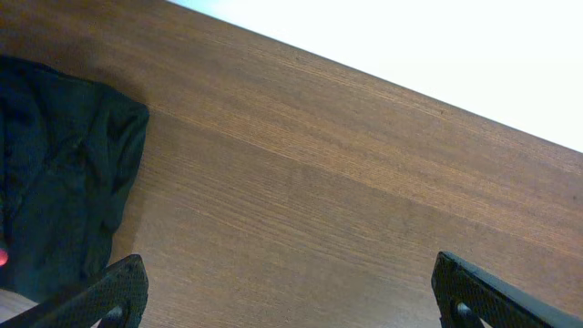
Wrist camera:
does the gripper need to shift left to line up with the dark garment near 74,124
True or false?
=> true
Checking: how far is the dark garment near 74,124 from my camera right now? No need to be exact. Say it as you would aloud.
=> twenty-nine centimetres
